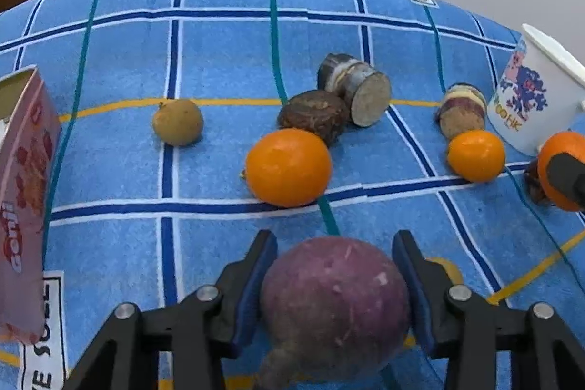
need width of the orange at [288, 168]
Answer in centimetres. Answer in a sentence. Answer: The real-world width of the orange at [288, 168] is close to 4.0 centimetres.
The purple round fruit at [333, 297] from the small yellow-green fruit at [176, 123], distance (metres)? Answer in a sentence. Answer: Measured in 3D, the distance from the purple round fruit at [333, 297] to the small yellow-green fruit at [176, 123] is 0.118 metres.
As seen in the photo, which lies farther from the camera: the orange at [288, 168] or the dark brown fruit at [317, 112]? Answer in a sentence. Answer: Given the orange at [288, 168] and the dark brown fruit at [317, 112], the farther one from the lens is the dark brown fruit.
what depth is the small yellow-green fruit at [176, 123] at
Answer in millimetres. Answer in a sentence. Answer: The z-distance from the camera to the small yellow-green fruit at [176, 123] is 135 millimetres.
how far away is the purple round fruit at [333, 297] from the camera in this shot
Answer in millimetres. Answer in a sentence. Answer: The distance between the lens and the purple round fruit at [333, 297] is 73 millimetres.
